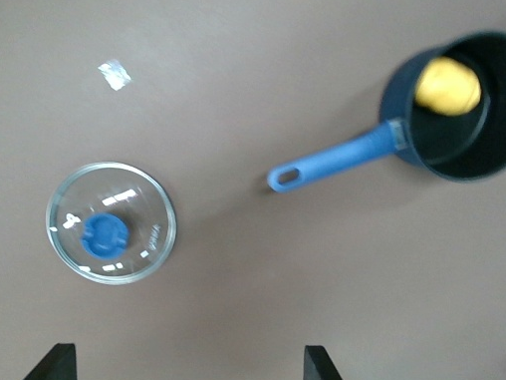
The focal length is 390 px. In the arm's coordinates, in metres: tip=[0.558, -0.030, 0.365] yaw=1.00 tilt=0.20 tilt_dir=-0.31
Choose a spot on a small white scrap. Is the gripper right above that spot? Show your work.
Small white scrap: at (112, 70)
Spot straight below the gripper: (193, 175)
Gap right in the image ~ -0.098 m
Gap up in the image ~ 0.137 m
Image right, in the arm's axes = (cos(yaw), sin(yaw)) = (cos(1.00), sin(1.00)) = (0.540, 0.841)
Image up, in the arm's axes = (-sin(yaw), cos(yaw)) = (-0.841, 0.540)
Move = gap right * image right + gap up * image up = -0.098 * (0.540, 0.841) + 0.137 * (-0.841, 0.540) = (-0.168, -0.008) m
New position = tip + move = (0.558, -0.030) + (-0.168, -0.008) = (0.390, -0.038) m
Distance to move = sqrt((-0.168)**2 + (-0.008)**2) = 0.168 m
Lined up (within 0.02 m)? 0.168 >= 0.02, so no
